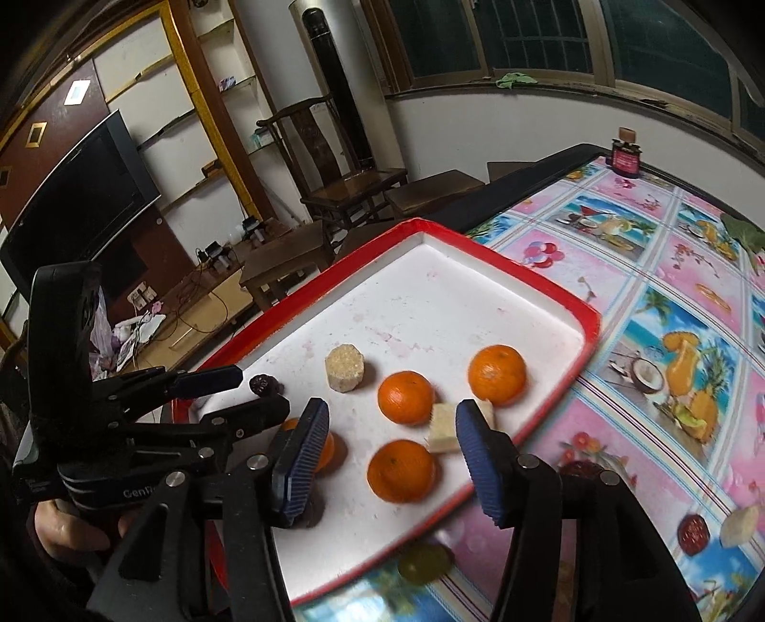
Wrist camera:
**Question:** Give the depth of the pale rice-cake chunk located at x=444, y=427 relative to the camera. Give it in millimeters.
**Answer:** Roughly 147 millimeters.

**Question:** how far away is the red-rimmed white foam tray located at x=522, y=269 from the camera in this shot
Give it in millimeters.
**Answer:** The camera is 211 millimeters from the red-rimmed white foam tray located at x=522, y=269.

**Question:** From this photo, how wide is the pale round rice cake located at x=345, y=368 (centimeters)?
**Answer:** Somewhere near 2.7 centimeters.

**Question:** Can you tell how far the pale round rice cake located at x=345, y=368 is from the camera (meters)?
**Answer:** It's 0.193 meters away.

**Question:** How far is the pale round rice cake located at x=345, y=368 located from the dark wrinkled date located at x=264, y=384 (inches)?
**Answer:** Estimated: 2.7 inches.

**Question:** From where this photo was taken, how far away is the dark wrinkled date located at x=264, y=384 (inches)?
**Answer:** The dark wrinkled date located at x=264, y=384 sits about 8.2 inches away.

